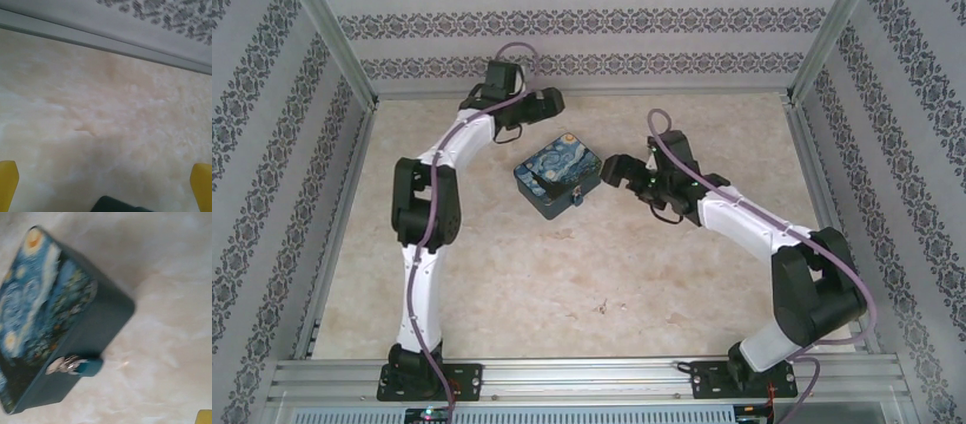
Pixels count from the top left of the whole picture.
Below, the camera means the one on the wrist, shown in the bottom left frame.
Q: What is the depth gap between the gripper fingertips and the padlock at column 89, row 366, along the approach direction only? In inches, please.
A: 5.0 in.
